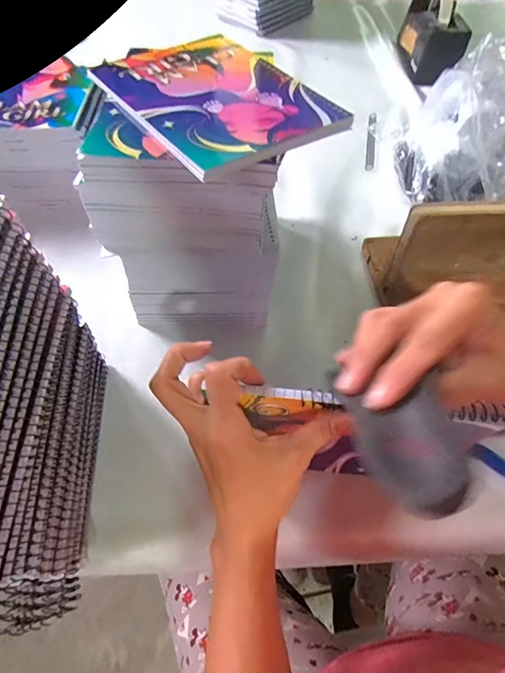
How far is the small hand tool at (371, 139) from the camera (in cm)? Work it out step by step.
Edge pixels: (372, 113), (369, 171)
Real size across the line of sight ≈ 9.7 cm
Size in pixels = √((372 - 369)² + (171 - 113)²) = 58 px
Focal length ≈ 400 px
Depth = focal length × real size / size in pixels = 400 × 9.7 / 58 = 66.9 cm
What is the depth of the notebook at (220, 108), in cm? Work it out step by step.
Edge pixels: (88, 70), (351, 125)
Real size across the line of sight ≈ 23.4 cm
Size in pixels = √((351 - 88)² + (125 - 70)²) = 269 px
Depth = focal length × real size / size in pixels = 400 × 23.4 / 269 = 34.8 cm
